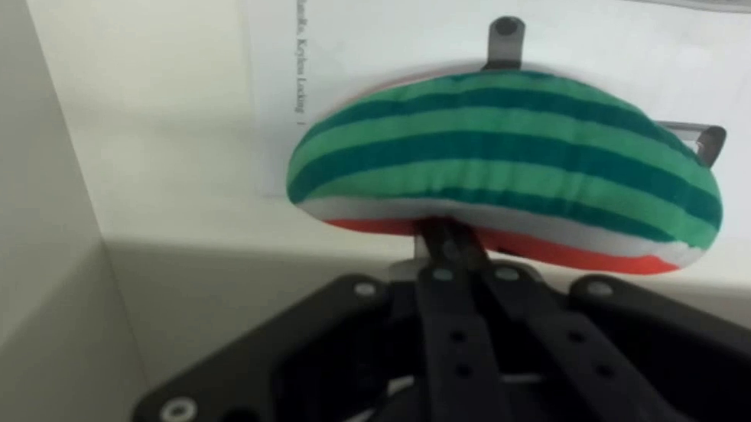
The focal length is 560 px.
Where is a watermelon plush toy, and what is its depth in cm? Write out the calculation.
Location: (512, 151)
Edge pixels: (311, 128), (720, 198)
Apparent span = sqrt((720 - 311)^2 + (198 - 128)^2) = 415 px
Physical span: about 12.2 cm
Distance from the camera = focal length * physical span / apparent span = 560 * 12.2 / 415 = 16.5 cm
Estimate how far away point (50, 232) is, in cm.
20.5
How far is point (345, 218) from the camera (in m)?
0.17
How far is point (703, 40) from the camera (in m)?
0.16
